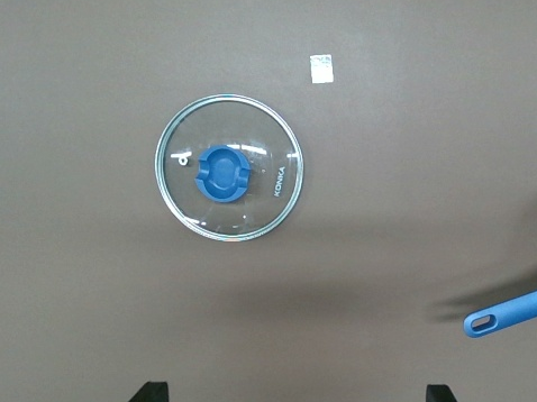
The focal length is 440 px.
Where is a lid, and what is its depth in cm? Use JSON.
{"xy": [229, 162], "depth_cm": 47.0}
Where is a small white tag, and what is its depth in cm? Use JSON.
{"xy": [321, 65], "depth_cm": 49.9}
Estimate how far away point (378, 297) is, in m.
0.560
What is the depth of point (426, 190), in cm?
53.6
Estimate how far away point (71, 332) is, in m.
0.544
